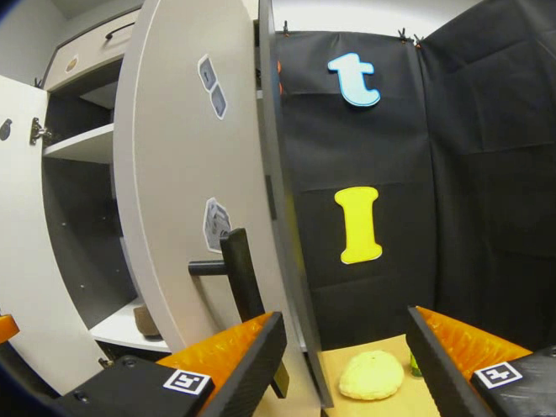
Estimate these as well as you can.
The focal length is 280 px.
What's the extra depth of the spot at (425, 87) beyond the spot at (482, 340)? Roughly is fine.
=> 829 mm.
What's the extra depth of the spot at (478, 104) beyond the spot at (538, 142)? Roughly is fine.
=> 198 mm.
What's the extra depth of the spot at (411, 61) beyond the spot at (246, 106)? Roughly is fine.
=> 624 mm.
